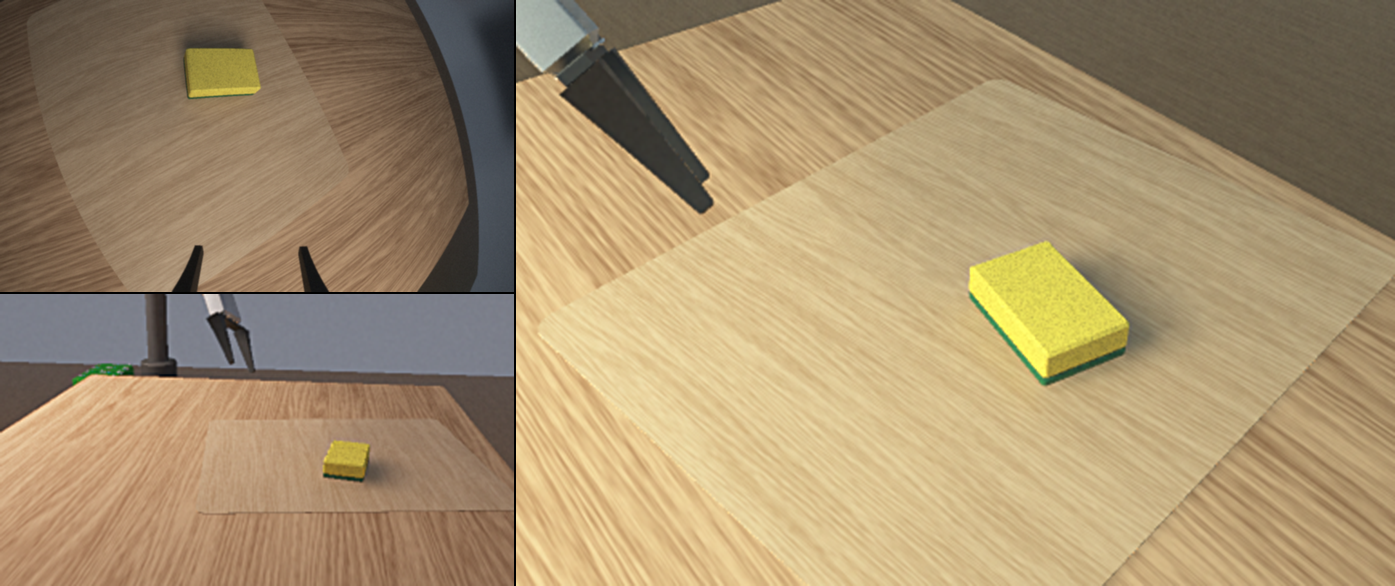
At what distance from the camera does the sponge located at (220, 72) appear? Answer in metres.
0.265 m
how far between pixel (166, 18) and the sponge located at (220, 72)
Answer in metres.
0.114 m
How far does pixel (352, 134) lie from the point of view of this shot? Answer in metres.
0.377 m
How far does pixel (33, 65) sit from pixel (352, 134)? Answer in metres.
0.480 m
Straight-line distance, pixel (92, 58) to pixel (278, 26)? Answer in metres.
0.275 m
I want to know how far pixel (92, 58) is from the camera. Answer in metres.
0.226 m
